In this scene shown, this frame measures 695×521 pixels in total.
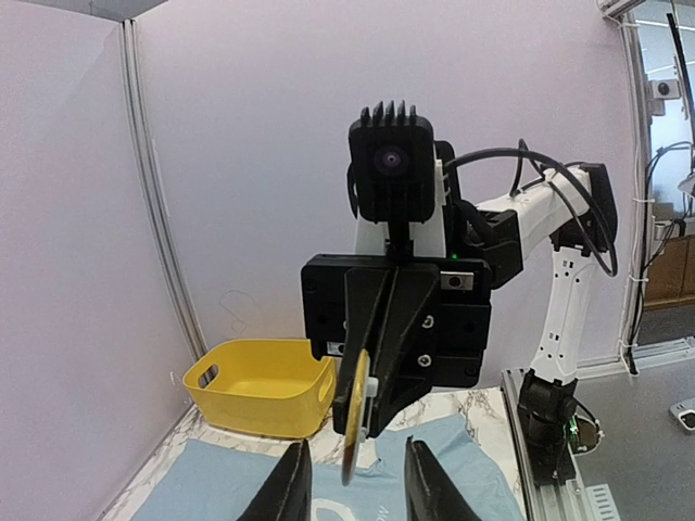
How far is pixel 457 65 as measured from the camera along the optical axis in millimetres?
558

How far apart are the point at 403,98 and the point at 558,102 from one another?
284mm

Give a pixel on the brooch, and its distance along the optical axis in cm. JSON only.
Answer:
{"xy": [354, 418], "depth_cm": 11.0}

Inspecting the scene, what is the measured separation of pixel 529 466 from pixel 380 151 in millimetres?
557

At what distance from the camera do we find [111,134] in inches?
25.15

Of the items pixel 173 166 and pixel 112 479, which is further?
pixel 173 166

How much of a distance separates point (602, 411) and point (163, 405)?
3.003 ft

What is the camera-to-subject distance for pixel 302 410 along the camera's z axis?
0.629 m

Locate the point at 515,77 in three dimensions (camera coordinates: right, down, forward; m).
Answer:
(0.283, -0.335, 0.542)

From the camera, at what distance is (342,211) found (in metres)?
0.693

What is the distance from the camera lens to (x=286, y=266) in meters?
0.760

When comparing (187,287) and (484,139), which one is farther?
(187,287)

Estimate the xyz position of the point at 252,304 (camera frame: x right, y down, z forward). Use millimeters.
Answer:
(-232, 83, 811)

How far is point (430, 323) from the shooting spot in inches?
6.82

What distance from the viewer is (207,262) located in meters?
0.799

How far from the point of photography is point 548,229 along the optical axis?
13.75 inches

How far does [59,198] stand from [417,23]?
72.2 cm
